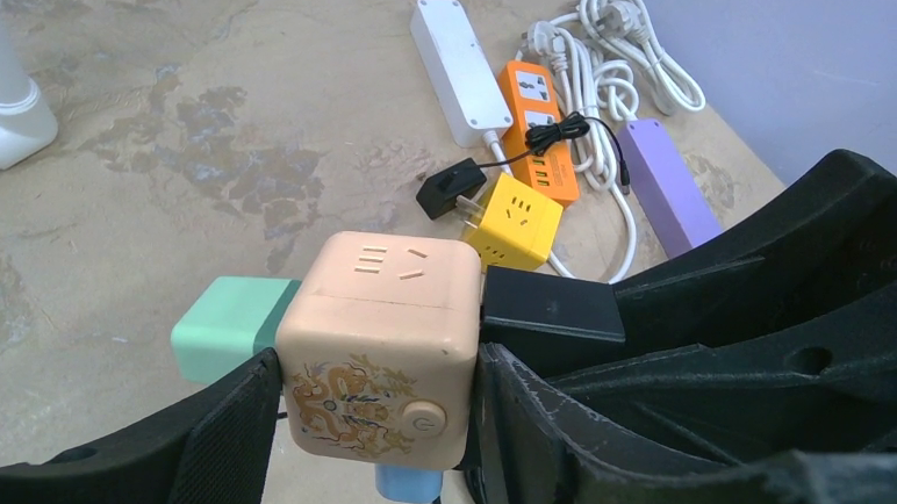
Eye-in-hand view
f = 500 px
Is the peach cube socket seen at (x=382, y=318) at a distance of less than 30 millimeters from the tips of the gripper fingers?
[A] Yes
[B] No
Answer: A
